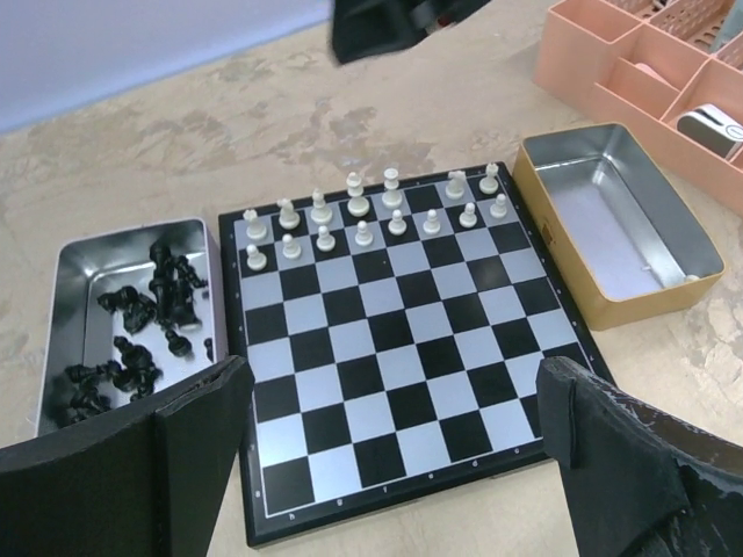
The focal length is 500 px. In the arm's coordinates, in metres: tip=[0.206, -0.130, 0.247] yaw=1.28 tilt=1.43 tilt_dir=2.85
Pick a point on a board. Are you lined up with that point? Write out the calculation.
Board: at (392, 333)
Spot straight below the gripper: (408, 512)
Error right in the picture: about -0.014 m
Error up in the picture: about 0.128 m
Picture right, in the arm's axes = (cos(yaw), sin(yaw)) = (cos(1.28), sin(1.28)) = (0.287, 0.958)
Picture up, in the arm's axes = (-sin(yaw), cos(yaw)) = (-0.958, 0.287)
Move = error right * picture right + error up * picture up = -0.014 * (0.287, 0.958) + 0.128 * (-0.958, 0.287) = (-0.127, 0.023) m
New position = tip + move = (0.206, -0.130) + (-0.127, 0.023) = (0.079, -0.107) m
Length of the move = sqrt((-0.127)^2 + 0.023^2) = 0.129 m
Lined up (within 0.02 m)? 0.129 >= 0.02, so no
